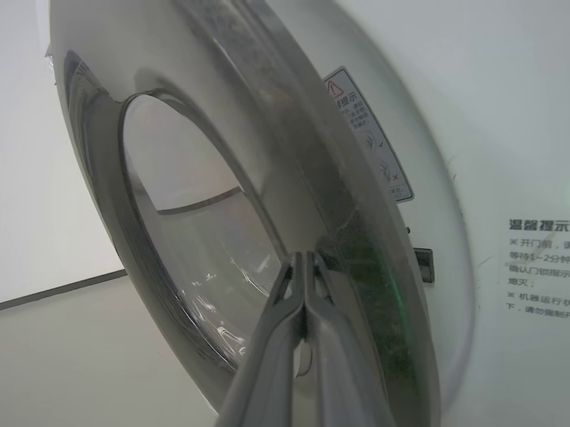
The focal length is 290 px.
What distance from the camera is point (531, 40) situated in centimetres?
9.6

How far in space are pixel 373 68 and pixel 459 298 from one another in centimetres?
13.6

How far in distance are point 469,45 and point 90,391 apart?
1034mm

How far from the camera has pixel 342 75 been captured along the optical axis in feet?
0.53

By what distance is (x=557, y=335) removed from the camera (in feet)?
0.41

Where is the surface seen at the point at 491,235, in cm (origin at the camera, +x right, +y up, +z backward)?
(9.4, -1.0, -12.8)

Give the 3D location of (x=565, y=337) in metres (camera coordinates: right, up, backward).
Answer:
(0.126, -0.056, -0.122)

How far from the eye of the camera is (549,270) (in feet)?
0.39

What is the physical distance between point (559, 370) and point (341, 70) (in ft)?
0.61

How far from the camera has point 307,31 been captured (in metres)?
0.16

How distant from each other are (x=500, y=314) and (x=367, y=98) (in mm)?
130

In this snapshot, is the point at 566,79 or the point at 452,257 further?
the point at 452,257

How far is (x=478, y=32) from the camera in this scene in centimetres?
10.5

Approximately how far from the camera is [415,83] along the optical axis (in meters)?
0.13

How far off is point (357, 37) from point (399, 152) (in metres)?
0.06

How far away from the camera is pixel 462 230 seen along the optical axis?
0.481 ft

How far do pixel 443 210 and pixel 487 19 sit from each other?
0.09 m

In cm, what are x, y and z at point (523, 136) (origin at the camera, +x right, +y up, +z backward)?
(9.2, 3.0, -10.7)

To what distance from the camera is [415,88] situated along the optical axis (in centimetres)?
12.8

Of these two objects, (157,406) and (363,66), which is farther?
(157,406)

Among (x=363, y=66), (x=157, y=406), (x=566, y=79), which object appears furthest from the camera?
(x=157, y=406)

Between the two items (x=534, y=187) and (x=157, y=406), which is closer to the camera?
(x=534, y=187)

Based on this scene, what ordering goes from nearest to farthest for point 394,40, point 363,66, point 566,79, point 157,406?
point 566,79 → point 394,40 → point 363,66 → point 157,406
